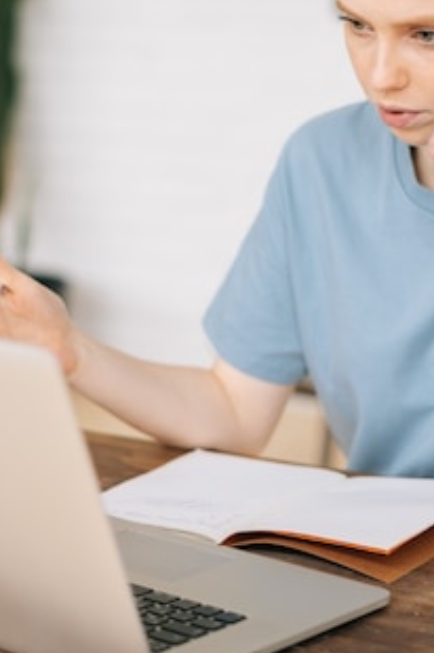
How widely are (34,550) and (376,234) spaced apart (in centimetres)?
79

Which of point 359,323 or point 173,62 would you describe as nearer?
point 359,323

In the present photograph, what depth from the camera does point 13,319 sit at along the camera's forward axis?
1.68 metres

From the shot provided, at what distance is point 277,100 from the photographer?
472cm

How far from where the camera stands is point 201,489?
1688mm

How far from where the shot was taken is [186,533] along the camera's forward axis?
154cm

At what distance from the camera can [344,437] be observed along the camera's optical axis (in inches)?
78.1

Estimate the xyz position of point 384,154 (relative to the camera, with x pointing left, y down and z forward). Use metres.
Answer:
(-0.17, -0.18, 1.90)

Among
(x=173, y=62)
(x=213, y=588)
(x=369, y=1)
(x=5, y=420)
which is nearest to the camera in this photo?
(x=5, y=420)

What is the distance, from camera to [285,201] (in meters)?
1.96

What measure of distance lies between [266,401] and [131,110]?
3016mm

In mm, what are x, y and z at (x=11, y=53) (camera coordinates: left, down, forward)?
(549, -729, 4908)

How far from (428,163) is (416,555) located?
1.72 ft

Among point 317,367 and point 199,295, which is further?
point 199,295

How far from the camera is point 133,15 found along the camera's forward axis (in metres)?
4.87

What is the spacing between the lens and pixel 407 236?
1843 millimetres

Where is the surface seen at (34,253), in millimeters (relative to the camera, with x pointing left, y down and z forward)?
(506, -202, 5120)

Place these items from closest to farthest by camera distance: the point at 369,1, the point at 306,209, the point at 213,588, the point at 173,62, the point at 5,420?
the point at 5,420, the point at 213,588, the point at 369,1, the point at 306,209, the point at 173,62

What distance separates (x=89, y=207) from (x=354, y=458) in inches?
126

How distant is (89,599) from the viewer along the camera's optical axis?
45.3 inches

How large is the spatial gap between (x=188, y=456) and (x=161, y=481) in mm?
103

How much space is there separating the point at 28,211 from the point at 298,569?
3743 millimetres

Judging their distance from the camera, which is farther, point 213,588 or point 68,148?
point 68,148
